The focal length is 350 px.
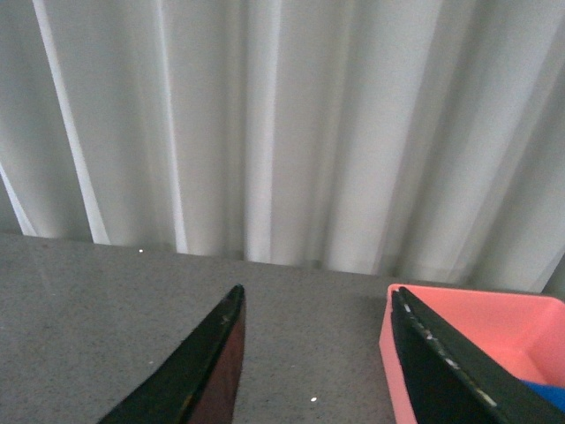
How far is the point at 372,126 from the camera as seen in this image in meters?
0.512

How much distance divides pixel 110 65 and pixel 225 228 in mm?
327

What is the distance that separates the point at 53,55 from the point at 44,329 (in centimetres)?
38.7

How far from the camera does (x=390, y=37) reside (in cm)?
44.9

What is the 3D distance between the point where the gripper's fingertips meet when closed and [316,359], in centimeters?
42.6

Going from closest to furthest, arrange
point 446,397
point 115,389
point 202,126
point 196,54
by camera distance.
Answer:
point 446,397
point 115,389
point 196,54
point 202,126

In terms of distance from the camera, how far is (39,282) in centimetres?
58.0

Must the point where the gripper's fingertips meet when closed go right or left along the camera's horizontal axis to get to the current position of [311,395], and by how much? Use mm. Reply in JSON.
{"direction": "right", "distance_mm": 28}

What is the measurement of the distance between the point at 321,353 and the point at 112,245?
0.447m

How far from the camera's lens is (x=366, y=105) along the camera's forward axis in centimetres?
50.1

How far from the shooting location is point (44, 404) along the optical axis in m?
0.412

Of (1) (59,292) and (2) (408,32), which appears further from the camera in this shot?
(1) (59,292)

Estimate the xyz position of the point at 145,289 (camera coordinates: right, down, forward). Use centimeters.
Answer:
(-22.9, 12.1, 58.2)

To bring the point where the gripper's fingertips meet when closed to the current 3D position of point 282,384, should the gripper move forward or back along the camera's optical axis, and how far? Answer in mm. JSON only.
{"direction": "forward", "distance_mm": 350}

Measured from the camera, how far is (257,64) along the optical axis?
49.3 cm

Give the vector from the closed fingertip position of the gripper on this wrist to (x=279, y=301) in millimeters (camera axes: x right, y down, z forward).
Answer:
(-13, 117, 478)

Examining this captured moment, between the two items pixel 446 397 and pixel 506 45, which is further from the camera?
pixel 506 45

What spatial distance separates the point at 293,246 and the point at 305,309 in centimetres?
13.0

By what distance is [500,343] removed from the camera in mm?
516

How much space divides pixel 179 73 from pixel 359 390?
0.492m

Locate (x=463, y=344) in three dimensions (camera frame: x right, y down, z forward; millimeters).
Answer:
(38, 27, 74)

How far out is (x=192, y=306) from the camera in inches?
21.89

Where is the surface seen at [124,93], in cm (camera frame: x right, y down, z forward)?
(-25.0, -19.4, 55.0)

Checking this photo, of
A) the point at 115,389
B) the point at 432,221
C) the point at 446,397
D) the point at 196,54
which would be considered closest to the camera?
the point at 446,397

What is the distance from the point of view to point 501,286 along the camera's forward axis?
647 millimetres

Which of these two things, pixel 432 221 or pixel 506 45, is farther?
pixel 432 221

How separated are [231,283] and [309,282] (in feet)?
0.447
